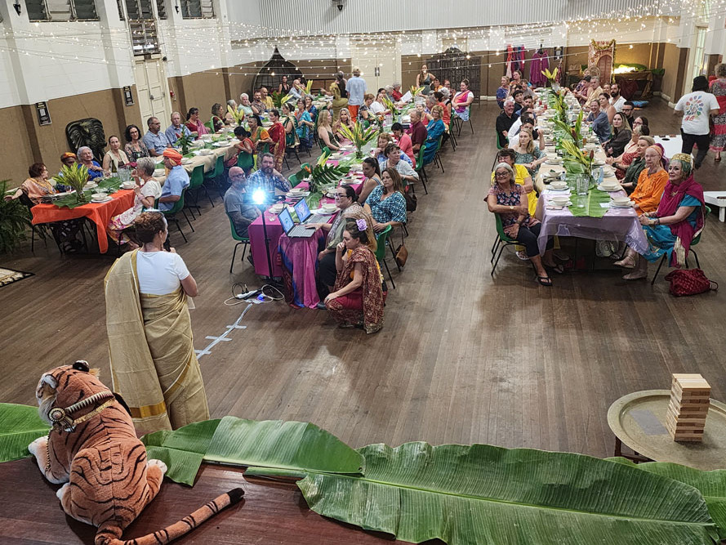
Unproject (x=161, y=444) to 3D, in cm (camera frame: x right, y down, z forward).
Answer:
(-75, 64, 233)

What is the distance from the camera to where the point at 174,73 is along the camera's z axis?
46.1 feet

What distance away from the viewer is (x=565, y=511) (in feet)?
5.93

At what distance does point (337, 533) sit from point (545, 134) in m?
8.26

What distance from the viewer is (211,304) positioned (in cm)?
584

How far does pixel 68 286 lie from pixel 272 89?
480 inches

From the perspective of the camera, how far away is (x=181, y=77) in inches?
560

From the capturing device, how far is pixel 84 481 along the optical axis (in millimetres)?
1911

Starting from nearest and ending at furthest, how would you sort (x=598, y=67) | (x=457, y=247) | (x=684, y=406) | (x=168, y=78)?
(x=684, y=406)
(x=457, y=247)
(x=168, y=78)
(x=598, y=67)

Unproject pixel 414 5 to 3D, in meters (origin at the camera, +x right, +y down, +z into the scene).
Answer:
(1.50, -7.82, 18.31)

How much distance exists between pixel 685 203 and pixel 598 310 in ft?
3.93

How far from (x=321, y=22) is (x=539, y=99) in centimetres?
835

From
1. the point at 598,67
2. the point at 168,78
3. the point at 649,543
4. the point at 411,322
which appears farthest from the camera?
the point at 598,67

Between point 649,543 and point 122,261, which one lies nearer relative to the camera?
point 649,543

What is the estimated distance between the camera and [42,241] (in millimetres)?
7919

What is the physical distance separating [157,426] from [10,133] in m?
7.92

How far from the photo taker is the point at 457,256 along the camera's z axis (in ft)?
22.1

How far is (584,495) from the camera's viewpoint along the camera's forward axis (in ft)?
5.99

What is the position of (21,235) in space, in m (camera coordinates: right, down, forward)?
(-4.13, -0.44, 7.51)

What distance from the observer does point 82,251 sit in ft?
24.2

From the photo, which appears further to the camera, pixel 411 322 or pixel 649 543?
pixel 411 322

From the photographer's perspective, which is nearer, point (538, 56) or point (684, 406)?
point (684, 406)

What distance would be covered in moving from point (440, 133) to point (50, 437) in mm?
8738
